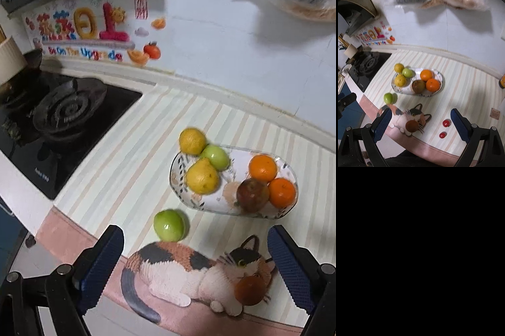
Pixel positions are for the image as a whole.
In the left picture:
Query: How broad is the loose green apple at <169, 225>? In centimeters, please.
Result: About 5 cm, judging by the image.
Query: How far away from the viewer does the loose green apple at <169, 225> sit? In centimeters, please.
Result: It's 33 cm away.
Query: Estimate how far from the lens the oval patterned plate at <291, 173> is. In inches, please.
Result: It's 16 in away.
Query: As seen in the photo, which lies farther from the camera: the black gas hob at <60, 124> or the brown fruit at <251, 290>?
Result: The farther one is the black gas hob.
